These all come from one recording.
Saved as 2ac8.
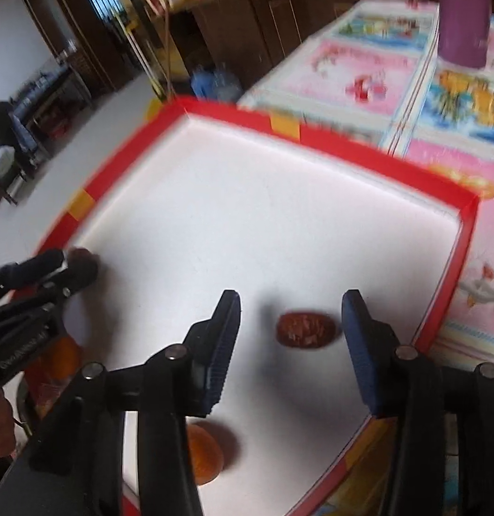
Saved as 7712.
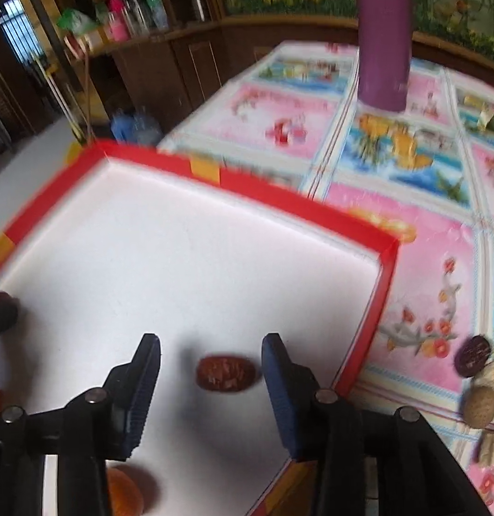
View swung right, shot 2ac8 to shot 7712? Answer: yes
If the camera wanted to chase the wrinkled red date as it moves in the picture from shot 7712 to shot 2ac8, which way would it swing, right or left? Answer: right
